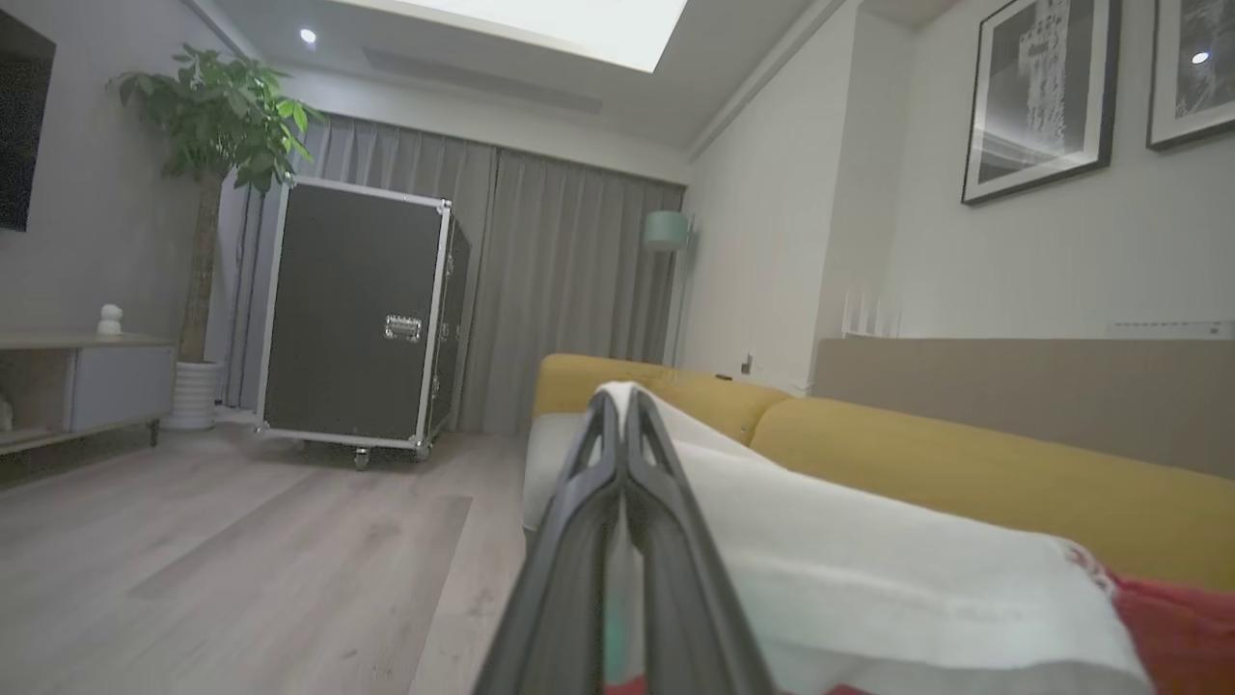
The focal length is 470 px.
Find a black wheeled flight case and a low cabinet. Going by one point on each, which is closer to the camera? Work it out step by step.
Black wheeled flight case: at (358, 319), depth ≈ 209.9 cm
Low cabinet: at (87, 381), depth ≈ 161.5 cm
Comparison: 161.5 < 209.9
Closer to the camera: low cabinet
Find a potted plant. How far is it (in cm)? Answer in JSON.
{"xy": [217, 106], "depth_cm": 212.9}
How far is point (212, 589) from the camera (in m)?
1.117
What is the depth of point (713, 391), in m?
1.836
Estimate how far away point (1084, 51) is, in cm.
113.0
